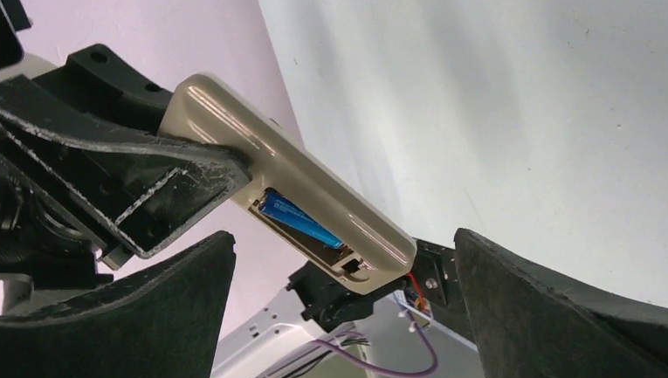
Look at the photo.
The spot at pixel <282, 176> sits 16.3 centimetres from the camera.
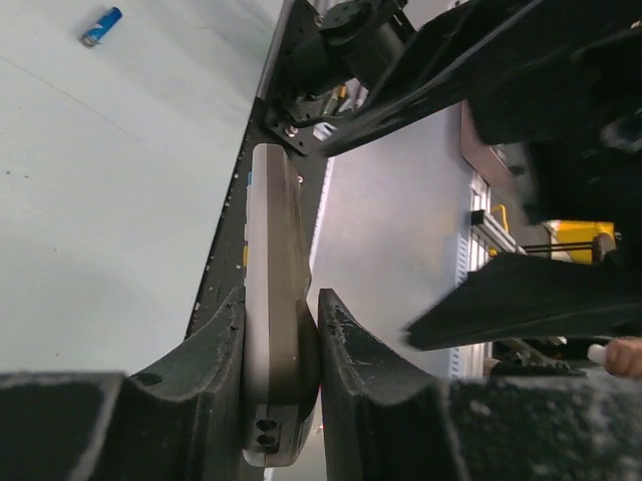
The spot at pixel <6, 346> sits 26.8 centimetres from the camera.
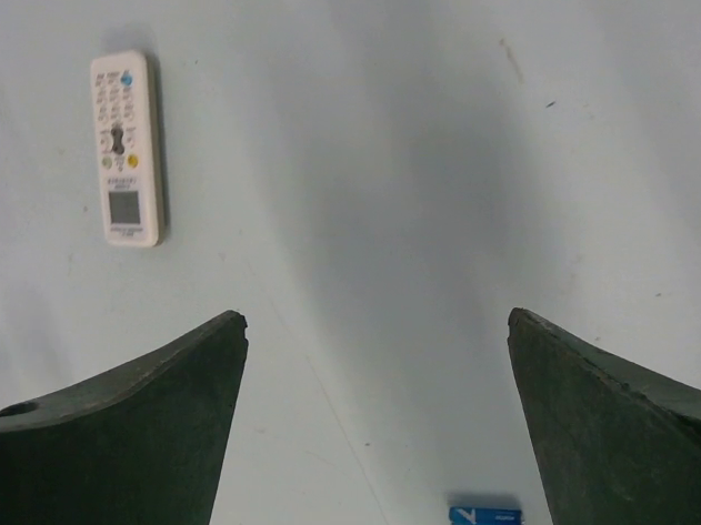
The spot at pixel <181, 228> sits 35.1 centimetres from the camera.
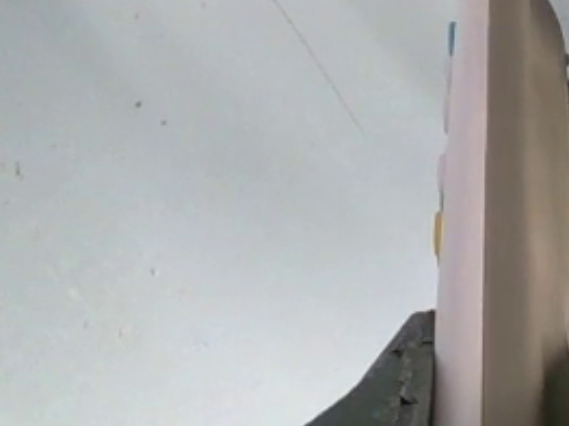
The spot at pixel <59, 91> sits 35.0 centimetres from the camera.
